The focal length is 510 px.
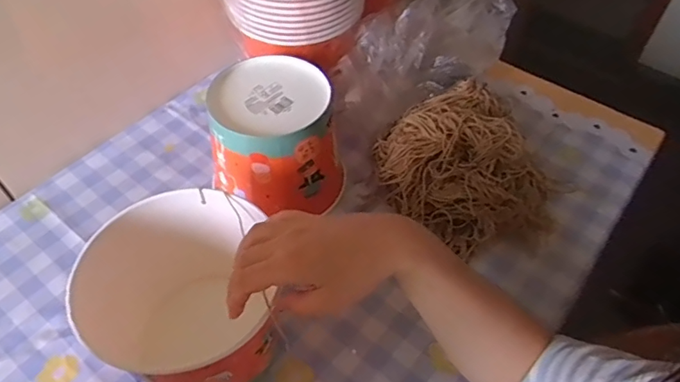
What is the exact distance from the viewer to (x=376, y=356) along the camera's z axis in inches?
19.64

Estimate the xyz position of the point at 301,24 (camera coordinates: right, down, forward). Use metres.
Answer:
(-0.043, -0.188, 0.573)

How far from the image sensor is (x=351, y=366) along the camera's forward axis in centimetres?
49.1

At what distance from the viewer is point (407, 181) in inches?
23.09

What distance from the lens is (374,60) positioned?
0.607 meters

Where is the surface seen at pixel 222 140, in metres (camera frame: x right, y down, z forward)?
(-0.120, -0.052, 0.515)

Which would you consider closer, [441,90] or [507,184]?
[507,184]

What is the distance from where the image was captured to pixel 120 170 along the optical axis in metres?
0.645

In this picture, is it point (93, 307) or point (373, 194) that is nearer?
point (93, 307)

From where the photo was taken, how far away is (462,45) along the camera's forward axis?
73.2cm

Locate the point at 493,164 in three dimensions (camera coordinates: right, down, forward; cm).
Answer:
(18.2, -3.1, 59.9)

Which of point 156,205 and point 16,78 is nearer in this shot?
point 156,205

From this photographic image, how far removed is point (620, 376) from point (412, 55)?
44.4 centimetres

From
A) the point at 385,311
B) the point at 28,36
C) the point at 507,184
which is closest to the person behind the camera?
the point at 385,311

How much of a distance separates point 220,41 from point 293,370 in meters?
0.521

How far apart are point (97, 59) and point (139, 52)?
2.65 inches

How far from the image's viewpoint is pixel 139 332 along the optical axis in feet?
1.596

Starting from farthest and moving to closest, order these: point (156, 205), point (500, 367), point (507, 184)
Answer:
1. point (507, 184)
2. point (156, 205)
3. point (500, 367)

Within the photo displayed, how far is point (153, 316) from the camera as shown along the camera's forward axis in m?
0.494

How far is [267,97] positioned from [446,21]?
296 millimetres

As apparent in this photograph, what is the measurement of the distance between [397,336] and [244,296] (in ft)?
0.700

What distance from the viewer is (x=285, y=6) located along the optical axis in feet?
1.836

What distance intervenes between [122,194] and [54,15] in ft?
1.168
